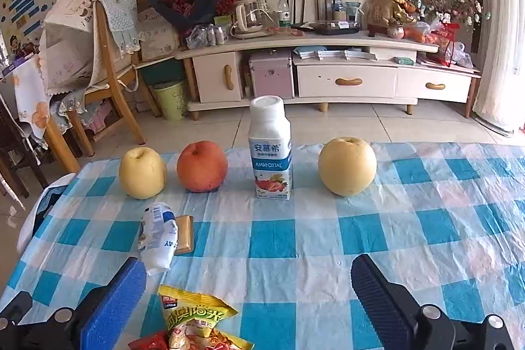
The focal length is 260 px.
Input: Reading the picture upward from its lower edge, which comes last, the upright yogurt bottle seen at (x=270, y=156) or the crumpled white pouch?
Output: the upright yogurt bottle
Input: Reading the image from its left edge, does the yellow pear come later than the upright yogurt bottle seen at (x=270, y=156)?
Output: no
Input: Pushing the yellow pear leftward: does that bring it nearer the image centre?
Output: no
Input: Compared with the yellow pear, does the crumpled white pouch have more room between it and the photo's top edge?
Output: yes
